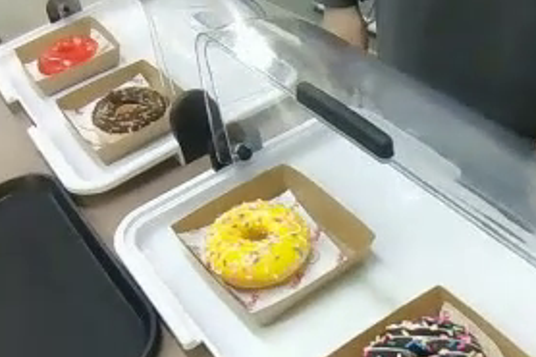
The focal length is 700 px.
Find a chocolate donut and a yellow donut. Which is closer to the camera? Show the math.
Chocolate donut: at (126, 109), depth ≈ 78.5 cm
Yellow donut: at (259, 244), depth ≈ 58.0 cm
Compare the depths: 58.0 < 78.5
Closer to the camera: yellow donut
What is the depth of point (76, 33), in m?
1.00
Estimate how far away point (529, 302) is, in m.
0.55
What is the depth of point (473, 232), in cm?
61.9
